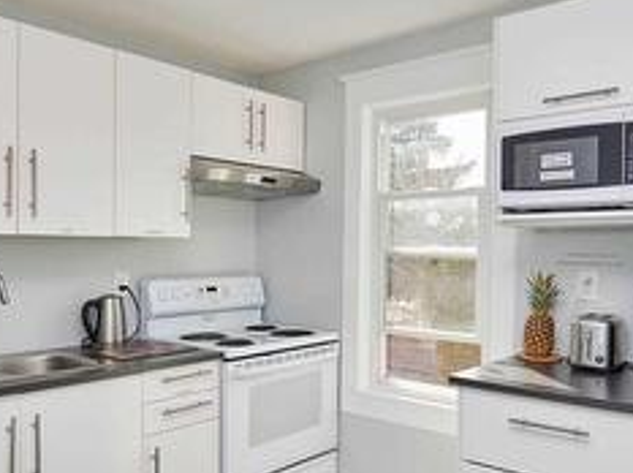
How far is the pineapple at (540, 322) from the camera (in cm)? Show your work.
Edges: (543, 271), (537, 363)
Real size ≈ 37.9 cm
Size in the image = √((543 - 537)² + (363 - 271)²) = 92 px
Focal length ≈ 610 px
Distance = focal length × real size / size in the image = 610 × 37.9 / 92 = 251.3 cm
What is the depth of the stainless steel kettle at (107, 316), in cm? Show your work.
Edges: (119, 285), (119, 345)
Real size ≈ 27.8 cm
Size in the image = 345 - 285 = 60 px
Distance = focal length × real size / size in the image = 610 × 27.8 / 60 = 282.6 cm
